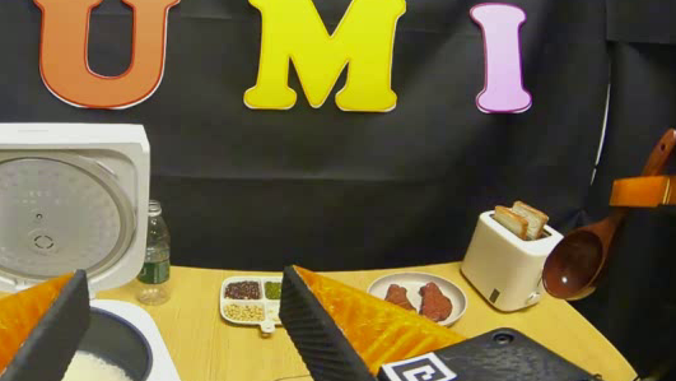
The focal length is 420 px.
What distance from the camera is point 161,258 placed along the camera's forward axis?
22.97 inches

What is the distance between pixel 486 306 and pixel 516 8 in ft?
2.419

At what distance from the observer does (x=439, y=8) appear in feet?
2.628

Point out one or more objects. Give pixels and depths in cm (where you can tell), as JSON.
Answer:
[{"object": "bottle", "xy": [153, 254]}, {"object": "toaster", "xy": [507, 258], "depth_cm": 66.5}, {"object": "divided dish", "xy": [252, 298], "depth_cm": 66.9}, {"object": "plate", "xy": [411, 287], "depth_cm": 76.5}, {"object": "spoon", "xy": [577, 260]}]

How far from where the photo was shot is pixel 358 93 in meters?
0.827

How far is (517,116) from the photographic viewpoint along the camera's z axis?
0.958m

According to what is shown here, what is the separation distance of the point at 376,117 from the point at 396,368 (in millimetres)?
799

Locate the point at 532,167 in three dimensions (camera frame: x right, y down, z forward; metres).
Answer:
(0.528, -0.033, 1.001)

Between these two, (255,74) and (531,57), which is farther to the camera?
(531,57)

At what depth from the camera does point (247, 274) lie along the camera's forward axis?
75.3cm

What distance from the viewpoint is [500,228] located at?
2.283 feet

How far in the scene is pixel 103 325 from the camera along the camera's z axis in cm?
39.1

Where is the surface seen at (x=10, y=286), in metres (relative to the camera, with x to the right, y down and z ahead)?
(-0.341, 0.149, 0.338)

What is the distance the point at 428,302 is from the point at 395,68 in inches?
20.87

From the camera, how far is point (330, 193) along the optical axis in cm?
89.0

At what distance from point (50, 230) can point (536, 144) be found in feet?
3.456

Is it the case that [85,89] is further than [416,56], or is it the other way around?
[416,56]

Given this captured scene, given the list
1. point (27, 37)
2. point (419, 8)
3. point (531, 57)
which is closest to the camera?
point (27, 37)
